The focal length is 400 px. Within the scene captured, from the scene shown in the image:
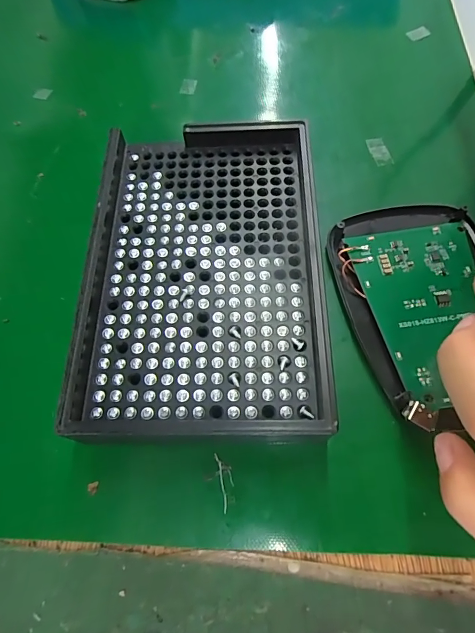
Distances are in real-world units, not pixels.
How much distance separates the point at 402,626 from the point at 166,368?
10.9cm

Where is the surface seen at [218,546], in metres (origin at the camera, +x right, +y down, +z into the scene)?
(-0.006, 0.077, 0.133)

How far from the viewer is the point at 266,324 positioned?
0.489ft

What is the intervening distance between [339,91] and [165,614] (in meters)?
0.258

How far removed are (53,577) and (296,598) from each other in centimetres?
8.0

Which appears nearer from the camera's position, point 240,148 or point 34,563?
point 34,563

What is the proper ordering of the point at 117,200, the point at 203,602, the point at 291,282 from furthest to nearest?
the point at 117,200
the point at 291,282
the point at 203,602

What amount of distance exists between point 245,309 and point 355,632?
0.108 meters

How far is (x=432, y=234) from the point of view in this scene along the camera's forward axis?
172 millimetres

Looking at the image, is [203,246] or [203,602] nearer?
[203,602]

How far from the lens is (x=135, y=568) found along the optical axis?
0.130m

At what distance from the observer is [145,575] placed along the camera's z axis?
5.08 inches

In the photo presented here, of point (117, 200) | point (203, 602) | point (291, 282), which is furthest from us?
point (117, 200)

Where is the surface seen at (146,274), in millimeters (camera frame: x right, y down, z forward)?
(-37, -17, 161)

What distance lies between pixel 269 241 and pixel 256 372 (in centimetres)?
5.6

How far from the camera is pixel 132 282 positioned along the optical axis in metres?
0.160

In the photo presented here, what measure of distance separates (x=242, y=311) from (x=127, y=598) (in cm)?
10.2

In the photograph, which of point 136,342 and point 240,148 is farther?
point 240,148

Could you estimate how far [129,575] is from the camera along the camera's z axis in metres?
0.130

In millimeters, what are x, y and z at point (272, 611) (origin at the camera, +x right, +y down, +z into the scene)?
(11, 91, 123)

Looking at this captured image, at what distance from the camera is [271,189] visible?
0.574ft

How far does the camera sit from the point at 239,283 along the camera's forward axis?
0.157 m

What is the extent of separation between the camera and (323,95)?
0.741 ft
